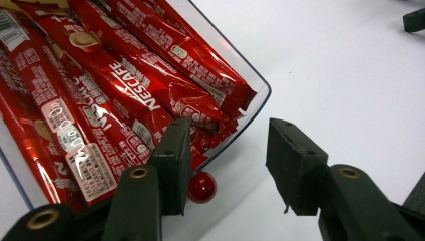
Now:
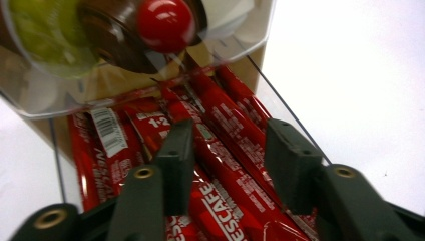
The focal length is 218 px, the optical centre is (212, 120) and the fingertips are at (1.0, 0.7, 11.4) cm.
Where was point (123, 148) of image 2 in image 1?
[25, 40]
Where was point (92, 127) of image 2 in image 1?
out of view
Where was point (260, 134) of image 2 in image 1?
[165, 23]
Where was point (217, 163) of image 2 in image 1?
[123, 45]
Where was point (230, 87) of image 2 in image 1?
out of view
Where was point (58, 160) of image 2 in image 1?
out of view
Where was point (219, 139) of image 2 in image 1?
[125, 28]
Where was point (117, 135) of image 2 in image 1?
[16, 29]
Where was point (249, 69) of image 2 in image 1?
out of view
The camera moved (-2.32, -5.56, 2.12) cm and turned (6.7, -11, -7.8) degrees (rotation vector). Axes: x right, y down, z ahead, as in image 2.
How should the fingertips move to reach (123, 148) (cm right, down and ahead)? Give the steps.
Match in image 1: (25, 40)
Lens distortion: small
Corrected for the turn = (25, 40) rotated by (-6.7, 11, 7.8) degrees = (102, 58)
Parallax in y = 58 - 148 = -90 px
Pixels from centre = 58 - 120 = -62 px
Depth = (focal length × move down - pixels from centre × move ahead) / parallax = (218 × (-5.56) - (-62) × 2.12) / (-90) = (-1212.08 - (-131.44)) / (-90) = -1080.64 / (-90) = 12.0 cm
Right of the camera = (x - centre x) × depth / focal length = (123 - 212) × 12.0 / 218 = -4.9 cm
Down from the camera = (y - centre y) × depth / focal length = (148 - 120) × 12.0 / 218 = 1.5 cm
From the fingertips = (right, down, depth) - fingertips = (-4.9, 1.5, 12.0) - (1.0, 0.7, 11.4) = (-5.9, 0.8, 0.6) cm
Would the fingertips close on that exact spot? no
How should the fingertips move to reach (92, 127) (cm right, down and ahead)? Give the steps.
Match in image 1: out of view, so can't triangulate
Estimated depth ≈ 13.1 cm
Right of the camera = (x - centre x) × depth / focal length = (92 - 212) × 13.1 / 218 = -7.2 cm
Down from the camera = (y - centre y) × depth / focal length = (127 - 120) × 13.1 / 218 = 0.4 cm
From the fingertips = (right, down, depth) - fingertips = (-7.2, 0.4, 13.1) - (1.0, 0.7, 11.4) = (-8.2, -0.3, 1.7) cm
Would the fingertips close on that exact spot? no
